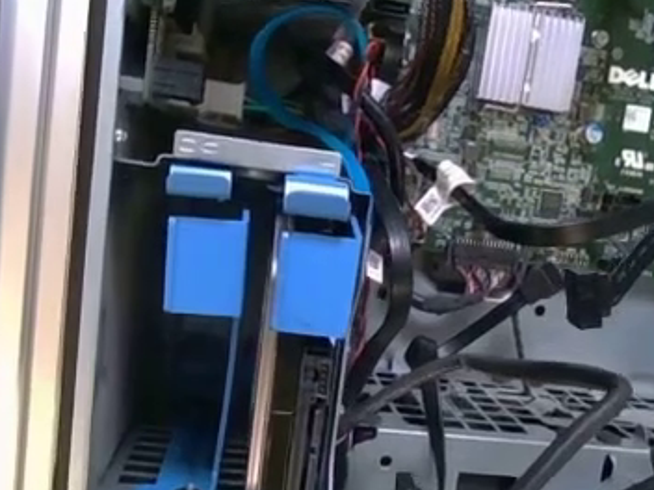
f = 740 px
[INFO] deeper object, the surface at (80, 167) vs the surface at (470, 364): the surface at (470, 364)
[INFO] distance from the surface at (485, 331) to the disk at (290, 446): 0.164 m
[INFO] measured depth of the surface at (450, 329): 0.351 m
